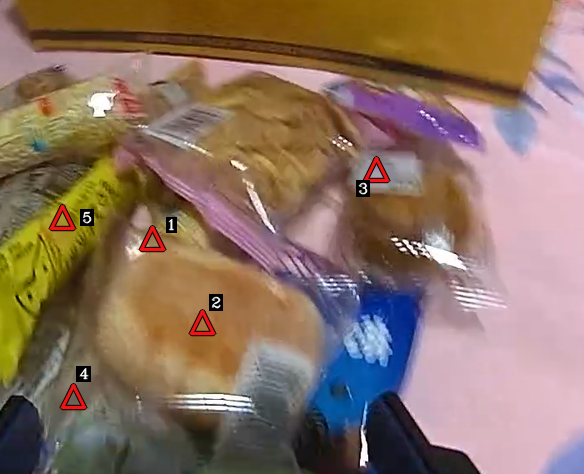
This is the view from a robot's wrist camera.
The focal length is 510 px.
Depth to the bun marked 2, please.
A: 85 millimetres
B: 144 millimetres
B
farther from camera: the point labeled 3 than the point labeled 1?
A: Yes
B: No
A
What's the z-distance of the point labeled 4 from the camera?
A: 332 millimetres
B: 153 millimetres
B
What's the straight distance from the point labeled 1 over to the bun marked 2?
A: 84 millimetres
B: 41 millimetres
B
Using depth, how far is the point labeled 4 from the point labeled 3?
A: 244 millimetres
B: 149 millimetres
B
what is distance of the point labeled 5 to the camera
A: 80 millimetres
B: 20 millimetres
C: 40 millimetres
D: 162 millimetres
D
